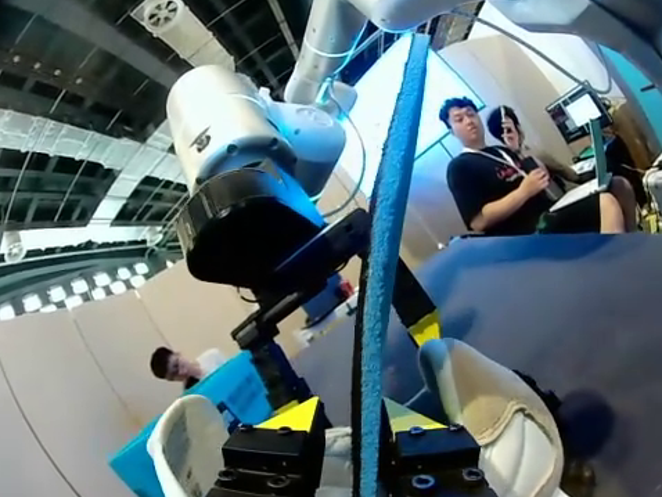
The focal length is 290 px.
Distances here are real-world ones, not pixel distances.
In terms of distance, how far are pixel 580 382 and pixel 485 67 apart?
2.62 meters

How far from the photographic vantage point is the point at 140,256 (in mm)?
5838

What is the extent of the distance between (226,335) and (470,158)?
7.931 feet

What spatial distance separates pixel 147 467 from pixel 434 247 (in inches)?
80.51

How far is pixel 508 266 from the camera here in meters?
0.42

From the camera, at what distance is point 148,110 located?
4018mm

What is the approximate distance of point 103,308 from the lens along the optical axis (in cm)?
179.3

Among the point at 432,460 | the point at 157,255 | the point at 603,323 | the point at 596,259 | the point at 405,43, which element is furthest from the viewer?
the point at 157,255

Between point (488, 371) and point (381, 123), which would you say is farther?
point (381, 123)

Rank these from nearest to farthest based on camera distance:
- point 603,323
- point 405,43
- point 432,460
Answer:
point 432,460 → point 603,323 → point 405,43

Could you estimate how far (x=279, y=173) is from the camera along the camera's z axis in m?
0.19

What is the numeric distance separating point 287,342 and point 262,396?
6.787 ft

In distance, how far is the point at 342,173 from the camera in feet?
7.29

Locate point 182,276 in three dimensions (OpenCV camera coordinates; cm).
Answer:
(-143.4, 22.5, 255.2)

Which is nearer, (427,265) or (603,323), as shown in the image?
(603,323)

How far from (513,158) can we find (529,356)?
1291 millimetres

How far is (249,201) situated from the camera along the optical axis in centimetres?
13.4

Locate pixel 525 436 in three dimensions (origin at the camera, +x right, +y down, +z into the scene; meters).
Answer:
(0.066, 0.062, 0.068)

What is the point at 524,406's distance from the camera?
0.07 metres

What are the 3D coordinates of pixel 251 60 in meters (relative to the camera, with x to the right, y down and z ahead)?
(-1.478, -3.457, 4.387)

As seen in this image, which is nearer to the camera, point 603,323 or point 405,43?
point 603,323

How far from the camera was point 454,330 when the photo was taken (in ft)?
1.20

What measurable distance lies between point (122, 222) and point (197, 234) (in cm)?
677.1
